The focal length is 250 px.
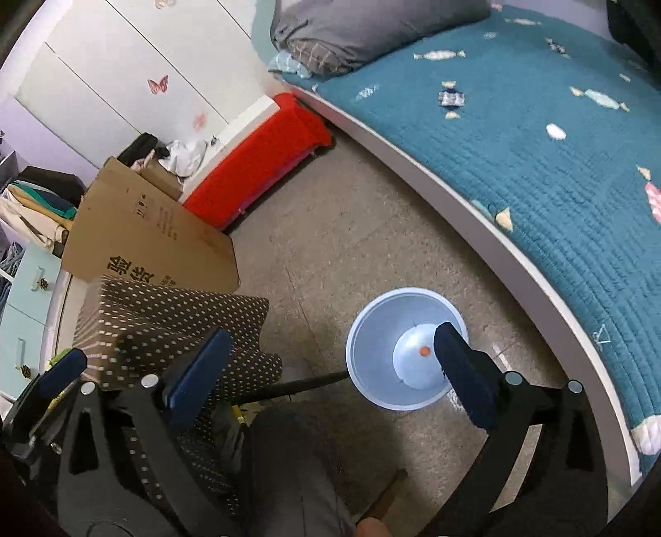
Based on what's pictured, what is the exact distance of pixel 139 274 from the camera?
866 mm

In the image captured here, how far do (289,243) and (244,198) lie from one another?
1.252 feet

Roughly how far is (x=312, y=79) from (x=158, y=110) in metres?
0.895

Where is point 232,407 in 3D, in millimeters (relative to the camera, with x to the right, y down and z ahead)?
(-162, 250, 339)

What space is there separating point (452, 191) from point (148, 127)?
4.975 feet

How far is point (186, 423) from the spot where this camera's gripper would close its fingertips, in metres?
0.087

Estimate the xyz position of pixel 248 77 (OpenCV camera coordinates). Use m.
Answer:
(-0.462, -0.978, 1.100)

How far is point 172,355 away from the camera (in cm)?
20.8

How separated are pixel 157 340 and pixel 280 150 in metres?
1.123

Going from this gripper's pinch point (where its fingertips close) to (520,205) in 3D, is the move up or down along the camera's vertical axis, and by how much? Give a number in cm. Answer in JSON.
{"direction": "up", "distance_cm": 10.7}

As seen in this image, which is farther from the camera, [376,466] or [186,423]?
[376,466]

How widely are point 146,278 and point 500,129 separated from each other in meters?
1.290

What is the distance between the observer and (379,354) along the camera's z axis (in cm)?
62.2

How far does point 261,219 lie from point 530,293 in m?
1.235

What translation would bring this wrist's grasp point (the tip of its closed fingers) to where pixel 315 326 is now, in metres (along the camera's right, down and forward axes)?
(-0.061, 0.218, 0.747)

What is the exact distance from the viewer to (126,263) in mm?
802

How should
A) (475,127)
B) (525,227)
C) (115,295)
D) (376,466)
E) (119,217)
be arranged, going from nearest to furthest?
(115,295) → (525,227) → (475,127) → (376,466) → (119,217)

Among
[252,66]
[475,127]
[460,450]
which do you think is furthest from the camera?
[252,66]

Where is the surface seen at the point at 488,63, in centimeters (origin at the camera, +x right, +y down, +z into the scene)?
(42.4, -51.7, 44.0)

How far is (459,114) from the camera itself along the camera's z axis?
1.370ft

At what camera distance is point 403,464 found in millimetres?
529

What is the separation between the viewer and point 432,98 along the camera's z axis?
1.563 ft

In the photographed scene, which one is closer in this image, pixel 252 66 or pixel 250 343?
pixel 250 343

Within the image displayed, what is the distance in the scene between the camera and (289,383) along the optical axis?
464 mm

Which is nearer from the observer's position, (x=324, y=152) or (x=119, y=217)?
(x=119, y=217)

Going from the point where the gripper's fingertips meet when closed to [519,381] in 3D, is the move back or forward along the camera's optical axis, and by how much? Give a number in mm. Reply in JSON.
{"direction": "back", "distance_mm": 68}

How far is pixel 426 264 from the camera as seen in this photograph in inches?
30.49
